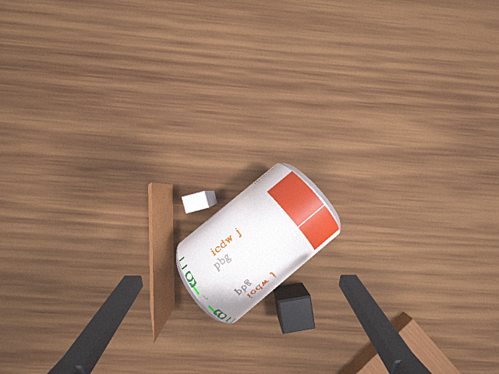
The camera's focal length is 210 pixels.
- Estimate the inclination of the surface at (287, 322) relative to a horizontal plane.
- Approx. 1°.
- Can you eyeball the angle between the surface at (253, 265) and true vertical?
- Approx. 84°.
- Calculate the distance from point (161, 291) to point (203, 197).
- Approx. 0.089 m.
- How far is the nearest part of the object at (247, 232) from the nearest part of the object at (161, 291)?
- Approx. 0.015 m.
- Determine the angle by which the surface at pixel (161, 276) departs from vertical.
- Approx. 0°.
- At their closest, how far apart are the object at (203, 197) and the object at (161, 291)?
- Approx. 0.024 m.
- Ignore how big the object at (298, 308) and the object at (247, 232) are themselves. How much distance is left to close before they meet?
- Approx. 0.019 m.
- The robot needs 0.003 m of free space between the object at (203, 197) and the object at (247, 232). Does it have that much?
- Yes.
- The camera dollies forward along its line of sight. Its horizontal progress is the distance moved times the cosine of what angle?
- Approx. 87°.
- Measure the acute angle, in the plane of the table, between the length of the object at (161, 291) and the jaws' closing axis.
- Approx. 88°.
